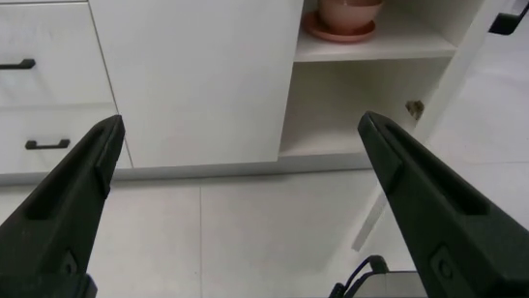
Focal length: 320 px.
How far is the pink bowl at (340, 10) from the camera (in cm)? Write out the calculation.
True size ≈ 13.2 cm
Opposite edges: (318, 10), (379, 10)
Apparent size = 379 - 318 = 61 px
Depth = focal length * true size / apparent size = 320 * 13.2 / 61 = 69.2 cm
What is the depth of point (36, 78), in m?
0.668
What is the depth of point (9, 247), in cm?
7.1
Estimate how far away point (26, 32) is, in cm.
60.6
